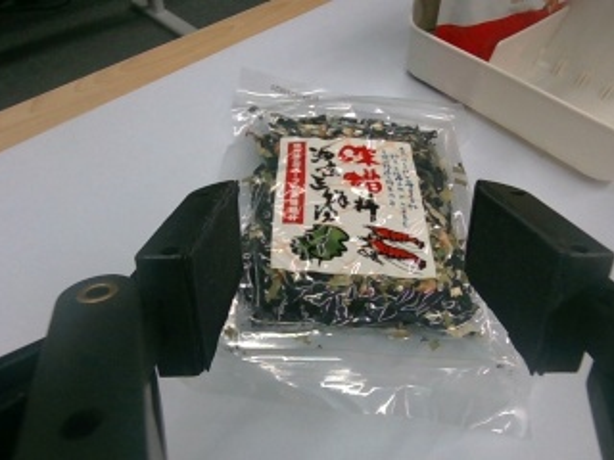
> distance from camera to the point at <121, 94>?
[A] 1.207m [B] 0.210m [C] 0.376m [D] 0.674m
C
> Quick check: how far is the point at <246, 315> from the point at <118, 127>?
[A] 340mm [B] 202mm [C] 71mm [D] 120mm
B
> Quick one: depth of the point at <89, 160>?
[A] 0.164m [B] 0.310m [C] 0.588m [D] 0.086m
B
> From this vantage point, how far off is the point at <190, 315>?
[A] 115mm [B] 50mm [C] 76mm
C
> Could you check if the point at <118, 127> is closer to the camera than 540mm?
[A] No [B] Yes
B
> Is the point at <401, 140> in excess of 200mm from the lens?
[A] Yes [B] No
A
